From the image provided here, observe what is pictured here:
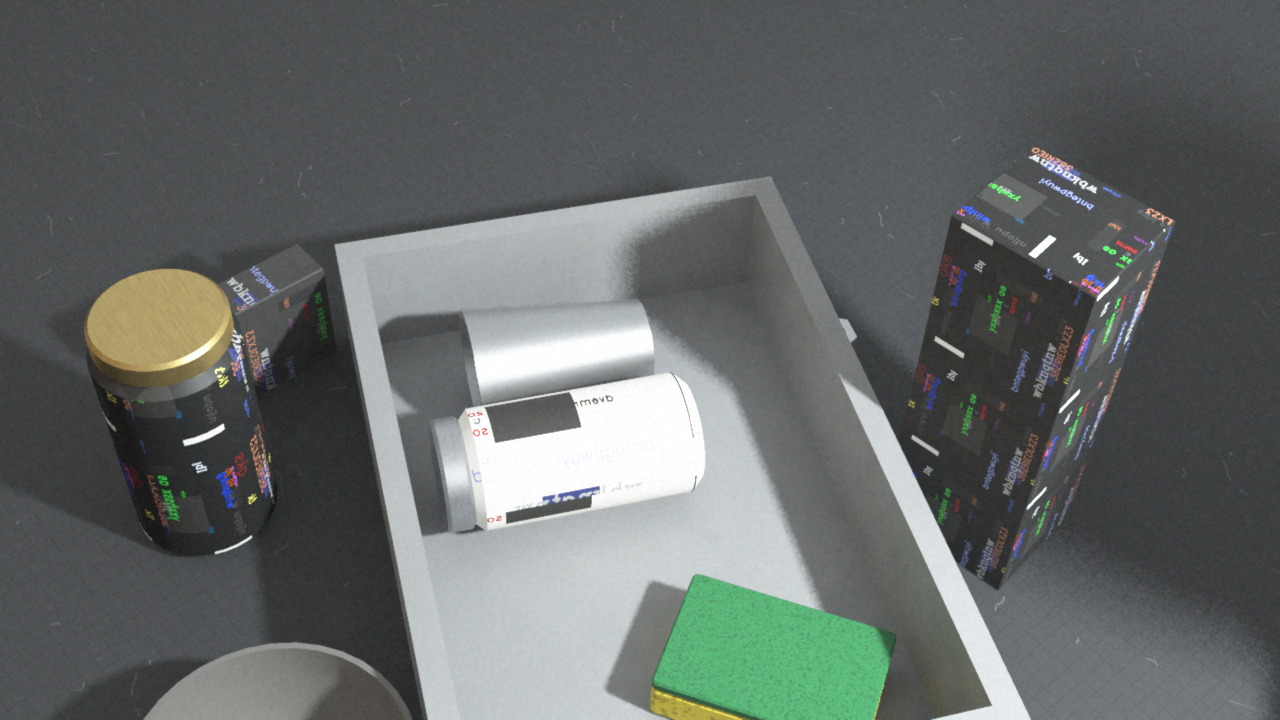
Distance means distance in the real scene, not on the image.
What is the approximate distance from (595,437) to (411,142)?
34.3 cm

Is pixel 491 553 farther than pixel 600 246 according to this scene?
No

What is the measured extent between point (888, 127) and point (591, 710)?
19.74 inches

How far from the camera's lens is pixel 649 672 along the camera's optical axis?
812mm

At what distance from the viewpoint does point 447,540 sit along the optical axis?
0.864 m

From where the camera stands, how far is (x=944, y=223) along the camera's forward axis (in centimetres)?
105.0

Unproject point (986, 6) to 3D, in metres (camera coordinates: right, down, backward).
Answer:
(0.261, -0.267, -1.215)

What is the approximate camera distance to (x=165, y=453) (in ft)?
2.581

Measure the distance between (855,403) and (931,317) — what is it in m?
0.086

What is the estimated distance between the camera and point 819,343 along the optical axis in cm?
88.0

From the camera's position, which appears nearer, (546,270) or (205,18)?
(546,270)

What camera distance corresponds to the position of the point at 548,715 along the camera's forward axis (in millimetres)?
794

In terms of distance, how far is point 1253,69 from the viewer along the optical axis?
117.1cm

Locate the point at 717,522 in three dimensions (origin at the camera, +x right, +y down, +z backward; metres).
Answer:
(0.042, 0.088, -0.877)

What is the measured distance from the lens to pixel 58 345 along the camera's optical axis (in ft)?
3.137

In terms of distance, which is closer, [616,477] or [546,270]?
[616,477]

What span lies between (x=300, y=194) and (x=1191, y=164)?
23.60 inches

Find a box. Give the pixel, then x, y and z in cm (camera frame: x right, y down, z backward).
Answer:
[1025,354], at (17.7, -0.3, -74.1)
